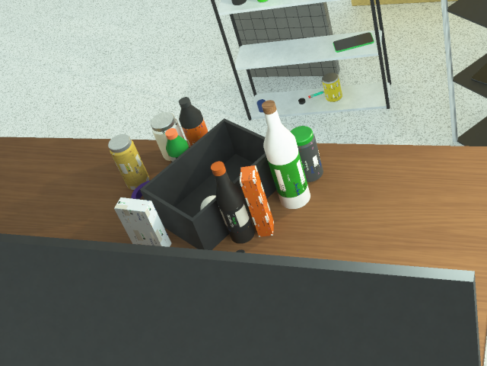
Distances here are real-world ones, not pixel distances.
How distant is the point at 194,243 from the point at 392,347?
0.673m

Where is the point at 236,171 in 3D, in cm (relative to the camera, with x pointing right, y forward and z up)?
(-1.9, 201.9, 2.9)

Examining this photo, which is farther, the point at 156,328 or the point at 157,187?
the point at 157,187

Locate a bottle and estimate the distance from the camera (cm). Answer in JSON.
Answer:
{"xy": [284, 161], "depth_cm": 176.6}

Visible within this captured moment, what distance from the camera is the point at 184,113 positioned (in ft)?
6.596

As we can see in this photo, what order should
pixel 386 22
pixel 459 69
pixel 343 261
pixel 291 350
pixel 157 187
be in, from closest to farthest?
pixel 343 261
pixel 291 350
pixel 157 187
pixel 459 69
pixel 386 22

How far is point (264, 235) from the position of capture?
1833 mm

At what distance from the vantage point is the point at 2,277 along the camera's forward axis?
5.069ft

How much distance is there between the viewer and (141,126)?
140.89 inches

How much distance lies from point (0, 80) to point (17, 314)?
2826 millimetres

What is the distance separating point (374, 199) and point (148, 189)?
55.4cm

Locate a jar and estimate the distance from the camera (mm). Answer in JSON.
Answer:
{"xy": [308, 152], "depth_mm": 1854}

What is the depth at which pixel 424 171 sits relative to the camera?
185.7 cm

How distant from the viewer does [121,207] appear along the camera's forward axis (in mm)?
1800

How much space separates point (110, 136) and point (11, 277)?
6.897 ft

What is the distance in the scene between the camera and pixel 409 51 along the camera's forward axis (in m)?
3.482

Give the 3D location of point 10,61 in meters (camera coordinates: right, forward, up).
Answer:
(-1.319, 4.330, 0.686)

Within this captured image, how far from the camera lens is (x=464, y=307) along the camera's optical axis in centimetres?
116.9

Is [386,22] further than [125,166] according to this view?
Yes
